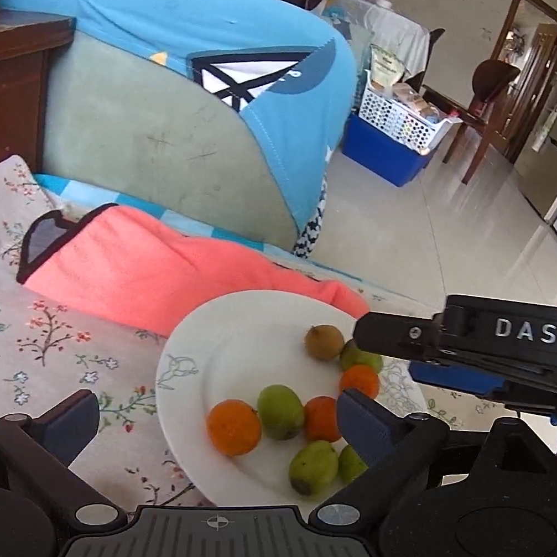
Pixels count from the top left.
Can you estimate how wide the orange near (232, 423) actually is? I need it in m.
Around 0.029m
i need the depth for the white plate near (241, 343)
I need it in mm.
Around 299mm
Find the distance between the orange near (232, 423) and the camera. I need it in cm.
Around 22.0cm
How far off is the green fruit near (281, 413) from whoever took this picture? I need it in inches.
Around 9.4in
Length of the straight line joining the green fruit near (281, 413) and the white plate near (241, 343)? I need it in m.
Around 0.073m
